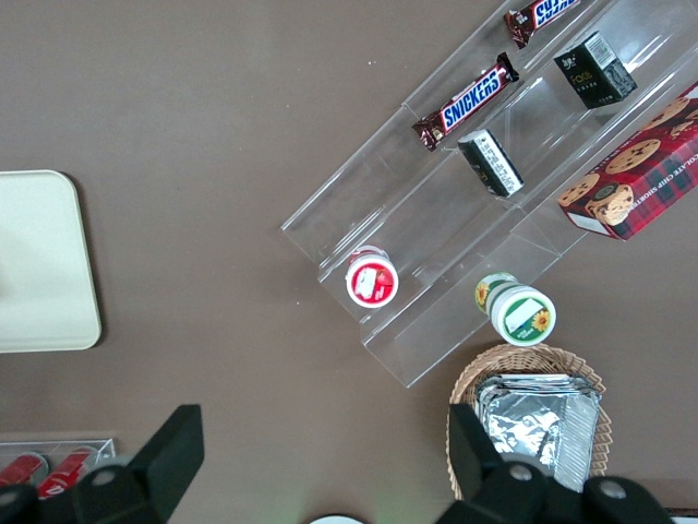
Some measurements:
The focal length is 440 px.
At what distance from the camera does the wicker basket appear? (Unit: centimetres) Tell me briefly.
Close to 61.8cm.
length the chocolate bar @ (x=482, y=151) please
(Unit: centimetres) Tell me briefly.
It's 6.9cm long.
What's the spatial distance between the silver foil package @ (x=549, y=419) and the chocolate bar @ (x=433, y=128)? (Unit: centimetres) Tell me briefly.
Somewhere around 41.4cm.
